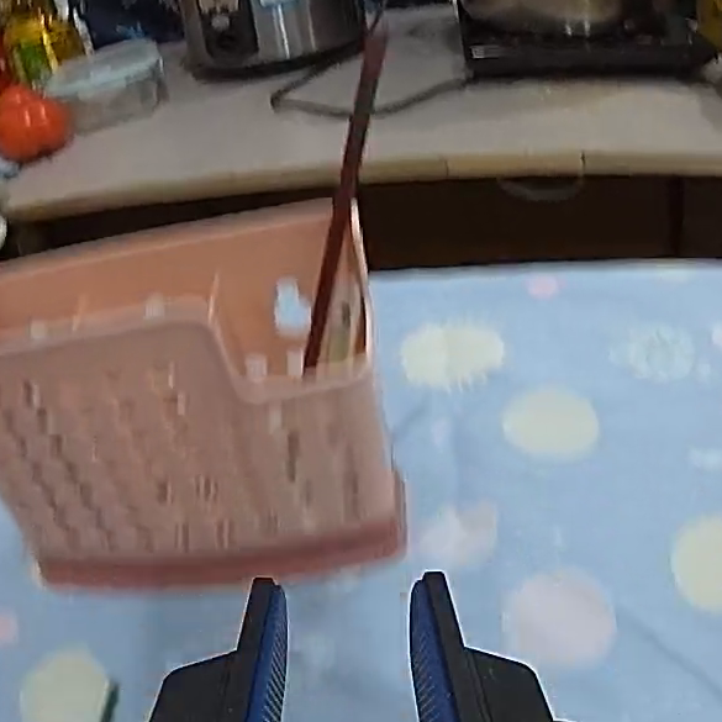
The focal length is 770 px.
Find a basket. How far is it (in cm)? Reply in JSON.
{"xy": [138, 412], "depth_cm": 28.1}
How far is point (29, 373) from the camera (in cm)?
27.1
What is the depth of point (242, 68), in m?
0.876
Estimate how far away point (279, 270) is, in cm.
31.1
